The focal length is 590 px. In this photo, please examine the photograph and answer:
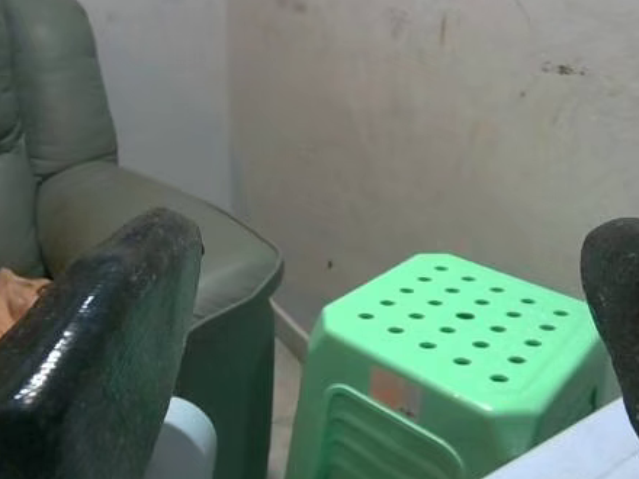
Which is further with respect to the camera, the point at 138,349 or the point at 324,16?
the point at 324,16

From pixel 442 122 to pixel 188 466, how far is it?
642 millimetres

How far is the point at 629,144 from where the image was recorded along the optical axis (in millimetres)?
668

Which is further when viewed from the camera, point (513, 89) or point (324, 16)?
point (324, 16)

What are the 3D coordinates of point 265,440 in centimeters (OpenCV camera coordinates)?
(-8.3, 30.8, 92.7)

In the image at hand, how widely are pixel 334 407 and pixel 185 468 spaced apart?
23.9 centimetres

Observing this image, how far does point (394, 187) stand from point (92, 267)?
3.168 ft

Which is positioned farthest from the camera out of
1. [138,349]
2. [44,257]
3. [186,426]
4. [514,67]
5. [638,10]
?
[44,257]

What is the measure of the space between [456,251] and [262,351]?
0.338m

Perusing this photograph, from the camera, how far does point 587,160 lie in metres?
0.717

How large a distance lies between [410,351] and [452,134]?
0.416 metres

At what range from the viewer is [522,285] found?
713mm

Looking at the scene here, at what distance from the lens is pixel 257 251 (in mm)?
826

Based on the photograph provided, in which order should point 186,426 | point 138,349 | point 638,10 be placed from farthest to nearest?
1. point 638,10
2. point 186,426
3. point 138,349

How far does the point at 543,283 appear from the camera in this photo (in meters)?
0.807

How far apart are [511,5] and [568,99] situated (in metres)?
0.152

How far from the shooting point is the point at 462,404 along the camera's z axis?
1.747ft

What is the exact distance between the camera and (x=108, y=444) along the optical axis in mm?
69

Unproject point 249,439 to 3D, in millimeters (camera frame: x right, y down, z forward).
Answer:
(-104, 296, 899)

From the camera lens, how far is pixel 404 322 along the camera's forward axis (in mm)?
640

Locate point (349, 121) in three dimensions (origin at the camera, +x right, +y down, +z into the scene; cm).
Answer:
(5.6, -22.4, 110.1)

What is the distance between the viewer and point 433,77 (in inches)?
35.30
